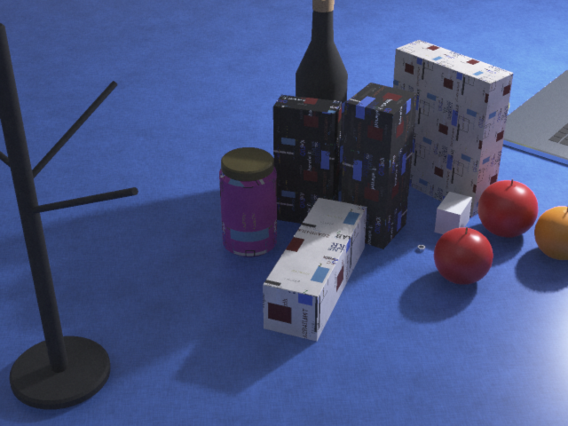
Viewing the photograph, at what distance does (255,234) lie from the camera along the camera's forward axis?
1.160 m

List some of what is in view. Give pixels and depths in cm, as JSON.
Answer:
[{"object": "block", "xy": [453, 212], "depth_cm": 120.6}]

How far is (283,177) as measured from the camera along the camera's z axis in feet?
4.008

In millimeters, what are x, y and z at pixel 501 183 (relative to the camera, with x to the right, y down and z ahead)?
(305, -42, 1205)

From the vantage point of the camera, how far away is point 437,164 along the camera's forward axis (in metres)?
1.282

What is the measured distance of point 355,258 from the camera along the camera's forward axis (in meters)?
1.159

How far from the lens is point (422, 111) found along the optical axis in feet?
4.149

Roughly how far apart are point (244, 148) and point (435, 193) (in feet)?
1.057

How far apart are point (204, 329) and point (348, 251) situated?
21.0cm

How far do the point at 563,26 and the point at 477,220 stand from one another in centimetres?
86.2

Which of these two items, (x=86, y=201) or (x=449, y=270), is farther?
(x=449, y=270)

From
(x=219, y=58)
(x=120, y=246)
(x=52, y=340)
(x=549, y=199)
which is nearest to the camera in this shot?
(x=52, y=340)

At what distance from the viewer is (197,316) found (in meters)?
1.080

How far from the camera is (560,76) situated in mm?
1664

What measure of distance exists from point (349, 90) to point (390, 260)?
1.823 feet

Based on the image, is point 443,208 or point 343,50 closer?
point 443,208

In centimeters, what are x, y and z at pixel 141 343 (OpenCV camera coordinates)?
(-17.2, 15.7, 103.8)

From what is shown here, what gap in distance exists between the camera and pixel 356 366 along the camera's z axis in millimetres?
1002
